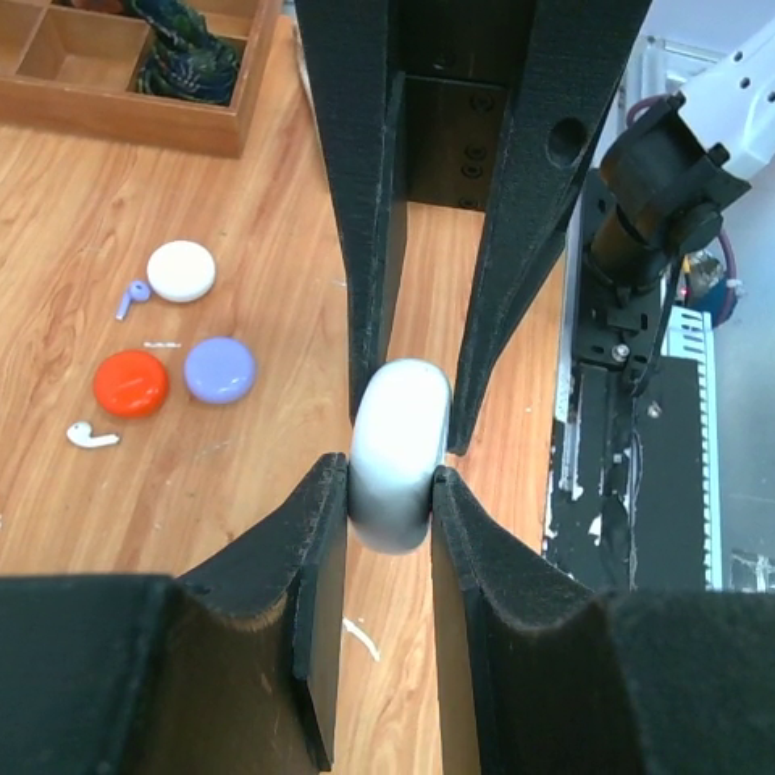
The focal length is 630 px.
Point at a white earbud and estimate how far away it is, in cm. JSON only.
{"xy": [78, 435], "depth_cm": 42.0}
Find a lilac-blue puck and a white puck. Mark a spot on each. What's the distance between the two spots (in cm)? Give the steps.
Lilac-blue puck: at (222, 364), depth: about 44.1 cm
White puck: at (181, 267), depth: about 46.7 cm
Offset in the image plane: about 8.2 cm
Depth offset = 46.7 - 44.1 = 2.6 cm
Distance = sqrt(offset in the image plane^2 + depth offset^2) = sqrt(8.2^2 + 2.6^2) = 8.6 cm
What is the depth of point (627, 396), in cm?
48.5
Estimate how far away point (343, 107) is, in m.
0.14
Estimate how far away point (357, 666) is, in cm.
39.0
